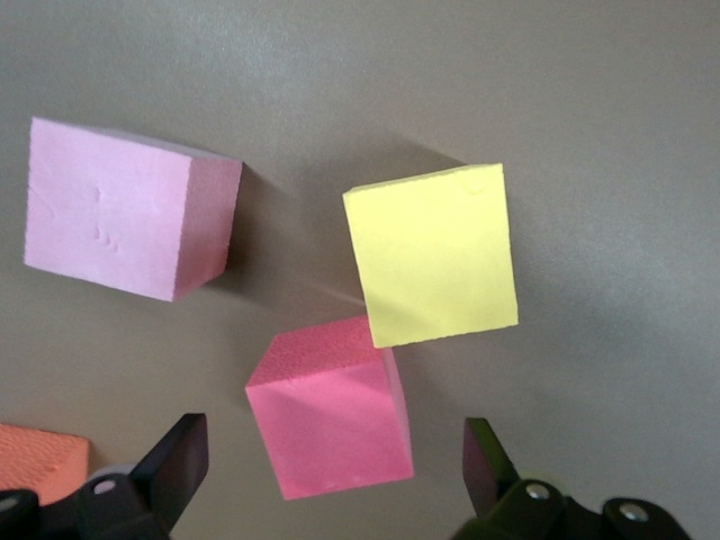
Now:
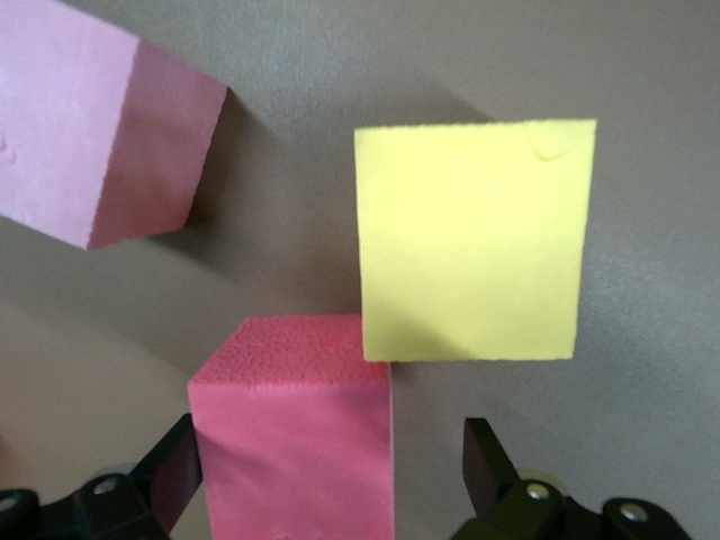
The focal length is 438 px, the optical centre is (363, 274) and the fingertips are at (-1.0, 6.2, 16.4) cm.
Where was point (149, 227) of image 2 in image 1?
[205, 277]
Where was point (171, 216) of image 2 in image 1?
[217, 266]
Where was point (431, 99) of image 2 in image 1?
[395, 147]
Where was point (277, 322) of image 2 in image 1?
[299, 334]
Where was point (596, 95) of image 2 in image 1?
[520, 124]
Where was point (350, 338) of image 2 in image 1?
[354, 334]
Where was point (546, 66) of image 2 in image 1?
[477, 110]
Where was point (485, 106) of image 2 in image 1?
[437, 145]
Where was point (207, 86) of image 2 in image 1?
[229, 167]
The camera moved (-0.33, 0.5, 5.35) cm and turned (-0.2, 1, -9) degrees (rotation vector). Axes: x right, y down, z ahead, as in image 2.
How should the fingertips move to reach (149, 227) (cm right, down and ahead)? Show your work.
Match in image 1: (205, 277)
Lens distortion: small
Corrected for the turn = (205, 277) rotated by (0.2, -1, 9) degrees = (198, 250)
Parallax in x = 198 - 149 = 49 px
Pixels from centre = 198 - 363 = -165 px
Depth = (focal length * move right - pixels from centre * move ahead) / parallax = (438 * (-0.33) - (-165) * 5.35) / 49 = (-144.54 - (-882.75)) / 49 = 738.21 / 49 = 15.1 cm
Right of the camera = (x - centre x) * depth / focal length = (149 - 363) * 15.1 / 438 = -7.4 cm
Down from the camera = (y - centre y) * depth / focal length = (227 - 274) * 15.1 / 438 = -1.6 cm
Offset = (right, down, depth) - fingertips = (-7.4, -1.6, 15.1) - (-1.0, 6.2, 16.4) = (-6.4, -7.8, -1.3) cm
Would the fingertips close on that exact spot? no
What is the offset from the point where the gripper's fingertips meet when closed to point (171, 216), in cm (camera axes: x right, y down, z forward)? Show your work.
Match in image 1: (217, 266)
Lens distortion: small
Corrected for the turn = (217, 266) rotated by (0.2, -1, 9) degrees = (212, 241)
Parallax in x = 212 - 171 = 41 px
Pixels from centre = 212 - 363 = -151 px
Depth = (focal length * move right - pixels from centre * move ahead) / parallax = (438 * (-0.33) - (-151) * 5.35) / 41 = (-144.54 - (-807.85)) / 41 = 663.31 / 41 = 16.2 cm
Right of the camera = (x - centre x) * depth / focal length = (171 - 363) * 16.2 / 438 = -7.1 cm
Down from the camera = (y - centre y) * depth / focal length = (216 - 274) * 16.2 / 438 = -2.1 cm
Offset = (right, down, depth) - fingertips = (-7.1, -2.1, 16.2) - (-1.0, 6.2, 16.4) = (-6.1, -8.3, -0.2) cm
Would the fingertips close on that exact spot? no
